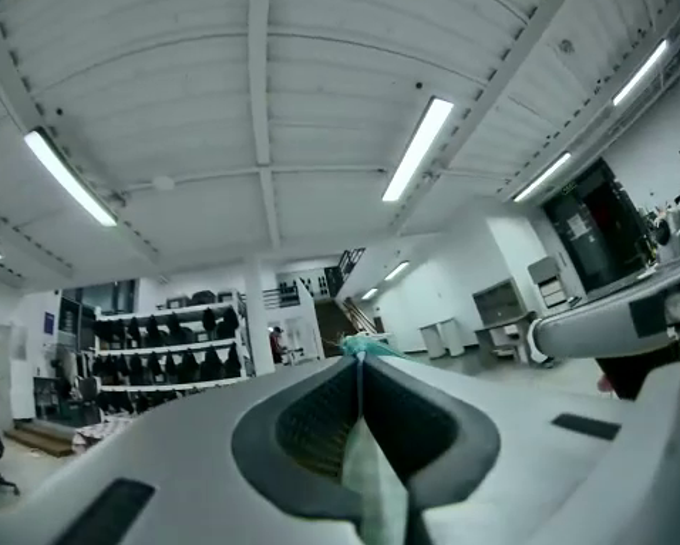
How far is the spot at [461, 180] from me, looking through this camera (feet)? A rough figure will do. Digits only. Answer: 9
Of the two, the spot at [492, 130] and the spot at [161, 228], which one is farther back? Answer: spot at [161, 228]
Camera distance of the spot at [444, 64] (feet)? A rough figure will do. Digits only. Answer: 4
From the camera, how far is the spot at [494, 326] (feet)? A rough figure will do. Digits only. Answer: 10
